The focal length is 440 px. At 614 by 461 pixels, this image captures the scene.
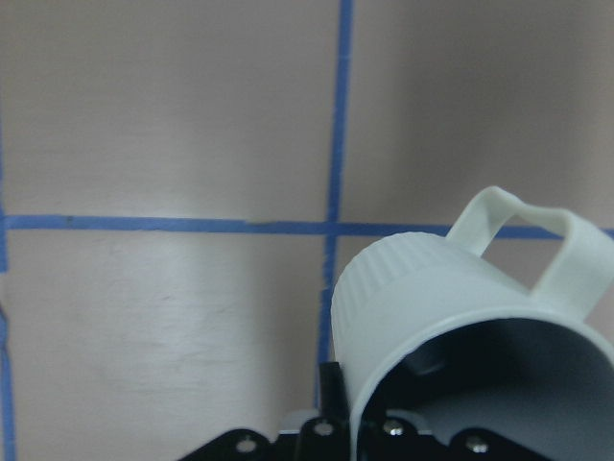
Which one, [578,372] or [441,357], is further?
[441,357]

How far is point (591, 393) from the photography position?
0.495 feet

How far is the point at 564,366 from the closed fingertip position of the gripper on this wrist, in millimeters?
82

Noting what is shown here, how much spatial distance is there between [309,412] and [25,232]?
282 mm

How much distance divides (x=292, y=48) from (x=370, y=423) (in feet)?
0.865

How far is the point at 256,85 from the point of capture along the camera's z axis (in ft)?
1.025

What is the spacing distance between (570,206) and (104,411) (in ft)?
1.276

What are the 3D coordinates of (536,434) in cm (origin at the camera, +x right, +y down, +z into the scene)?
(8.4, 7.5, 16.4)

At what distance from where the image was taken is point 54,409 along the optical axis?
33.6 centimetres

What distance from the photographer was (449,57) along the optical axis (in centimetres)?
31.8

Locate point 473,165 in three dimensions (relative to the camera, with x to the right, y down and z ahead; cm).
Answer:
(12.2, -5.0, 33.1)

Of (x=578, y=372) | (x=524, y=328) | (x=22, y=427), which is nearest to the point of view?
(x=578, y=372)

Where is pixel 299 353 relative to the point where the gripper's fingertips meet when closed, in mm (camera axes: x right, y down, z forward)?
(-20, 36, 182)

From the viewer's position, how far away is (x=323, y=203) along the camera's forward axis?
1.073 ft

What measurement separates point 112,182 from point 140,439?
0.197m

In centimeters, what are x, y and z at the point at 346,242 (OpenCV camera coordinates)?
(2.8, 0.8, 33.2)

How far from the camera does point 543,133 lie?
33.1cm

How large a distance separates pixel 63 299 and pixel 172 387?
103 mm

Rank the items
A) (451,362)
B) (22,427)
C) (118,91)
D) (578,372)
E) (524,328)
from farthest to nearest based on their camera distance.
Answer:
1. (22,427)
2. (118,91)
3. (451,362)
4. (524,328)
5. (578,372)

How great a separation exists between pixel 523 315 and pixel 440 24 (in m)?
0.249

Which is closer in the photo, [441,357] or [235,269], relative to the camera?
[441,357]

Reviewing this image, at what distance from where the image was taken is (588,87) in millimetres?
329

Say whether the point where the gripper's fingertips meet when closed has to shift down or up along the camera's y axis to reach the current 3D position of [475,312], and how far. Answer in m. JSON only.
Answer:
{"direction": "up", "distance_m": 0.035}

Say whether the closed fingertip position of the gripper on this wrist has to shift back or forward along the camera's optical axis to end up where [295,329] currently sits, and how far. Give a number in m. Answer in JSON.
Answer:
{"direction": "forward", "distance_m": 0.179}

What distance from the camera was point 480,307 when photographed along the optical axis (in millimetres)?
129

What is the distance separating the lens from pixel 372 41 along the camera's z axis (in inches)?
12.33
